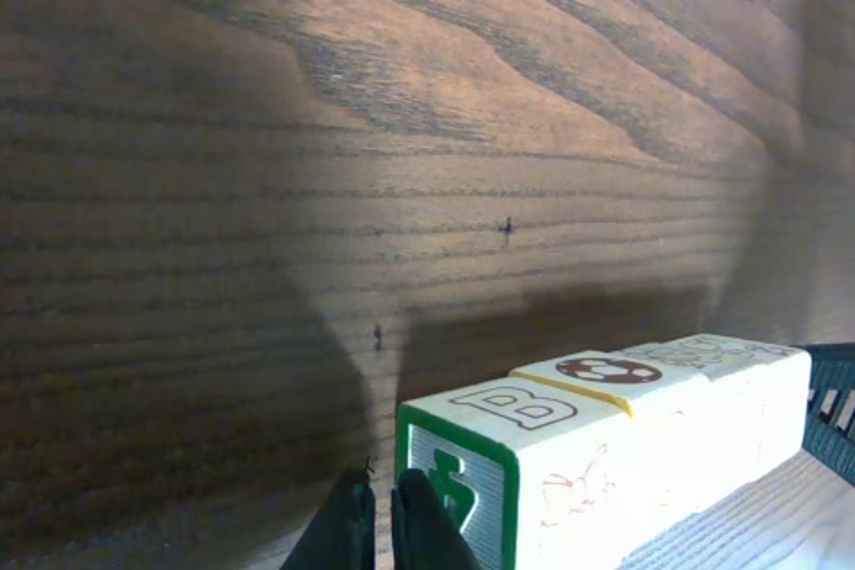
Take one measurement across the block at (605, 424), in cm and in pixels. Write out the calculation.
Actual size ≈ 4.0 cm
Edge pixels: (584, 353), (642, 542)
Size in the image = √((642 - 584)² + (542 - 353)²) = 198 px
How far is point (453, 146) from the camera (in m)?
0.109
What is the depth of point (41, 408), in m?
0.072
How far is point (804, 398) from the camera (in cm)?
15.4
